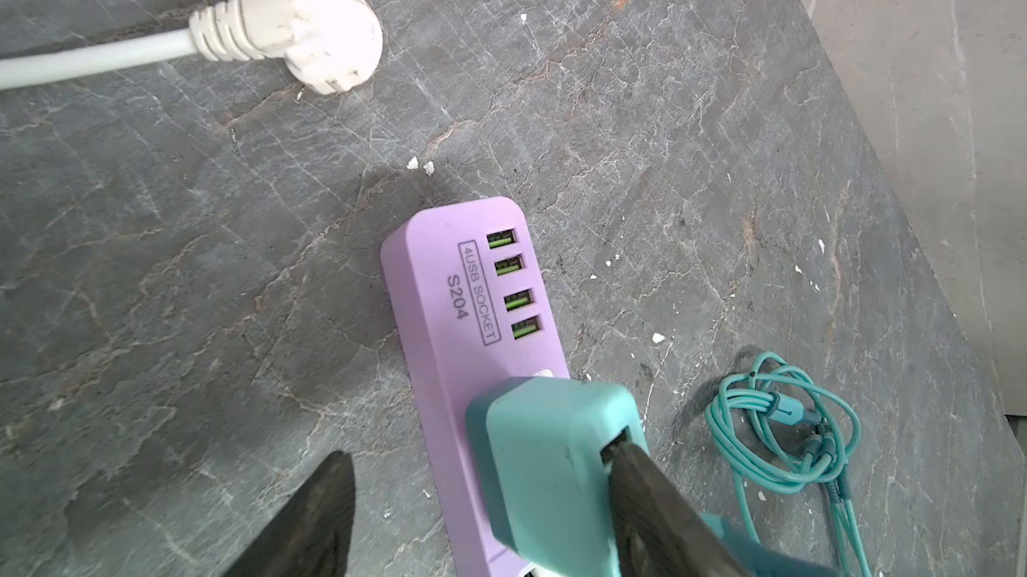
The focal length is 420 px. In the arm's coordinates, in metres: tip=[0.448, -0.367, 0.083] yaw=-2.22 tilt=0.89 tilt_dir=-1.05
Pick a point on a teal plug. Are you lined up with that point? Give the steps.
Teal plug: at (544, 424)
Going straight down, the gripper lands at: (397, 447)
Error right in the image ≈ 0.017 m
Error up in the image ≈ 0.010 m
Image right, in the arm's axes = (cos(yaw), sin(yaw)) = (cos(-2.22), sin(-2.22)) = (-0.605, -0.797)
Image up, in the arm's axes = (-sin(yaw), cos(yaw)) = (0.797, -0.605)
Move = error right × image right + error up × image up = 0.017 × (-0.605, -0.797) + 0.010 × (0.797, -0.605) = (-0.002, -0.020) m
New position = tip + move = (0.448, -0.367) + (-0.002, -0.020) = (0.446, -0.387) m
Length of the move = √((-0.002)² + (-0.020)²) = 0.02010 m
Lined up (within 0.02 m)? 0.02010 ≥ 0.02, so no
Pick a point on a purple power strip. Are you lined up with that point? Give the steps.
Purple power strip: at (465, 354)
Going straight down, the gripper lands at: (397, 447)
Error right in the image ≈ 0.012 m
Error up in the image ≈ 0.028 m
Image right, in the arm's axes = (cos(yaw), sin(yaw)) = (cos(-2.22), sin(-2.22)) = (-0.605, -0.797)
Image up, in the arm's axes = (-sin(yaw), cos(yaw)) = (0.797, -0.605)
Move = error right × image right + error up × image up = 0.012 × (-0.605, -0.797) + 0.028 × (0.797, -0.605) = (0.015, -0.027) m
New position = tip + move = (0.448, -0.367) + (0.015, -0.027) = (0.463, -0.394) m
Length of the move = √(0.015² + (-0.027)²) = 0.031 m
Lined up (within 0.02 m)? 0.031 ≥ 0.02, so no
